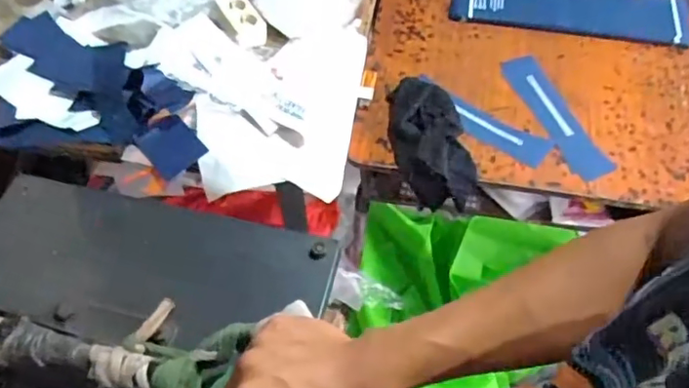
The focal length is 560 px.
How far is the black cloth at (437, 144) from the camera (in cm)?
91.6
